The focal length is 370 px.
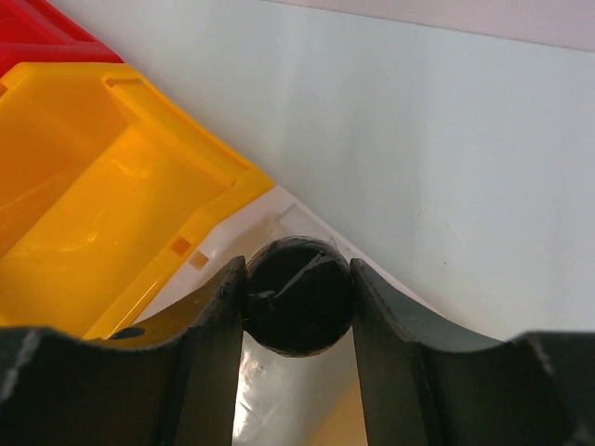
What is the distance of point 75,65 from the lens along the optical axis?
18.6 cm

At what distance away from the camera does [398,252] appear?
0.234 m

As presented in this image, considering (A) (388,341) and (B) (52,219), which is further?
(B) (52,219)

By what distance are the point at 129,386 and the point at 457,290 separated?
21.9cm

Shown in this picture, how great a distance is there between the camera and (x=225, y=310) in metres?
0.101

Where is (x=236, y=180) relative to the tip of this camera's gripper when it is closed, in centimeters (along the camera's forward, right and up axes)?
(4.1, -3.3, 4.0)

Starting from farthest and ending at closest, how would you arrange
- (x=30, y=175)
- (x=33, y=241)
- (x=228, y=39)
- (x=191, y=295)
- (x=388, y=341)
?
(x=228, y=39) → (x=33, y=241) → (x=30, y=175) → (x=191, y=295) → (x=388, y=341)

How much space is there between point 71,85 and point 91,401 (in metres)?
0.192

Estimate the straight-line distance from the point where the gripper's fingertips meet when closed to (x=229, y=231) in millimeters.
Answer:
35

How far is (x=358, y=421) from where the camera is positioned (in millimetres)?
216

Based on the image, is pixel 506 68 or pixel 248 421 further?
pixel 506 68

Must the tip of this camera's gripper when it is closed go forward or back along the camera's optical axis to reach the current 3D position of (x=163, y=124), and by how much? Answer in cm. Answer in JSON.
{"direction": "forward", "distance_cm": 4.9}

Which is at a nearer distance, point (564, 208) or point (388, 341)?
point (388, 341)

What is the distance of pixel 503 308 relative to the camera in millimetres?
230

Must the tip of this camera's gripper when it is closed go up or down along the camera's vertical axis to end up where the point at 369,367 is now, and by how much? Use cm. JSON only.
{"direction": "down", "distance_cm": 2.4}

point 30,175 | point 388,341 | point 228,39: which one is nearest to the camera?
point 388,341

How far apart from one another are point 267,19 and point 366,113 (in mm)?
100

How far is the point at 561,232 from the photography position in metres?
0.239

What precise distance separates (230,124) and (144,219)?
8.4 cm

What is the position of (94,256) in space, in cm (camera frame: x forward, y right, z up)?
(22.8, -13.1, -2.0)

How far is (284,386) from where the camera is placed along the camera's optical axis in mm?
218

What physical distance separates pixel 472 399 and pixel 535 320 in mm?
224

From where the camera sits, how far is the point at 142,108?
0.656ft

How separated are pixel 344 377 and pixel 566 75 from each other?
0.262m

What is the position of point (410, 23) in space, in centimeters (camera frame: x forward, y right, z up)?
(26.1, 7.9, 14.6)

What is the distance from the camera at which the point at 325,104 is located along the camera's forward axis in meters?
0.249

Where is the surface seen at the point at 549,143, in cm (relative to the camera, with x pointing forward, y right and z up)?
(24.9, 17.2, 5.7)
